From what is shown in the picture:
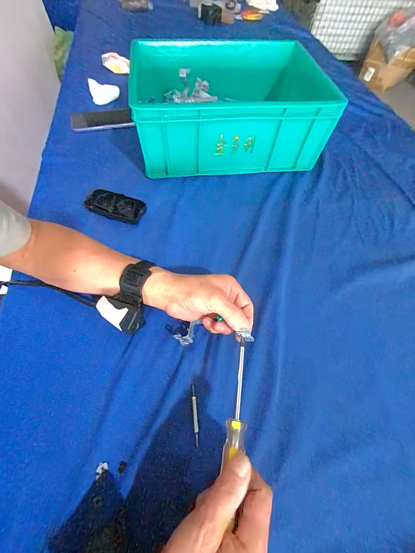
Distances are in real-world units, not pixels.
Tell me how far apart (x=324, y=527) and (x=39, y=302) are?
1.813 feet

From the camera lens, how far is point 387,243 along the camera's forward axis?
45.1cm

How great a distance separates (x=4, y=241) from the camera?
296 mm

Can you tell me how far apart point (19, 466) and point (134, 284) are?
0.297 meters

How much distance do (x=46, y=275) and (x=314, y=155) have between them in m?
0.582

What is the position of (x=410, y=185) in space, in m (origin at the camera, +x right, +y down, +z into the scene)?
(0.477, -0.214, 0.540)

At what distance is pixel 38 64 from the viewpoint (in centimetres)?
106.7

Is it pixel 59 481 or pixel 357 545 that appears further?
pixel 59 481

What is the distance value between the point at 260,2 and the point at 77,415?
1.937 m

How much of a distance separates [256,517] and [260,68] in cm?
85.7

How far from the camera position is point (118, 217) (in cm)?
45.2

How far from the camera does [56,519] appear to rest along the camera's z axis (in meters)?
0.259

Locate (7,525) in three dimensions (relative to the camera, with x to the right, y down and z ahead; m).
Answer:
(-0.230, 0.287, 0.264)

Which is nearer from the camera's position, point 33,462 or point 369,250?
point 33,462

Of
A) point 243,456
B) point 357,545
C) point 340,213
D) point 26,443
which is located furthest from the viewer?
point 340,213

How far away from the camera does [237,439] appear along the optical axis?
0.235 metres

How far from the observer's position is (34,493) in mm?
288

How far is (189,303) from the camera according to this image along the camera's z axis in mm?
296

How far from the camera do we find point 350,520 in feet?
0.839

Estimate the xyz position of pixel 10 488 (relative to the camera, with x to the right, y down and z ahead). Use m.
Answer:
(-0.253, 0.273, 0.296)

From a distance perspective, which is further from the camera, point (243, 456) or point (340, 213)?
point (340, 213)

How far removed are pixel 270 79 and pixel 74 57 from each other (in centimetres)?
106.2

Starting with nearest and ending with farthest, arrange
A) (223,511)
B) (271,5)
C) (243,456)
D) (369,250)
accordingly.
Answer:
(223,511)
(243,456)
(369,250)
(271,5)
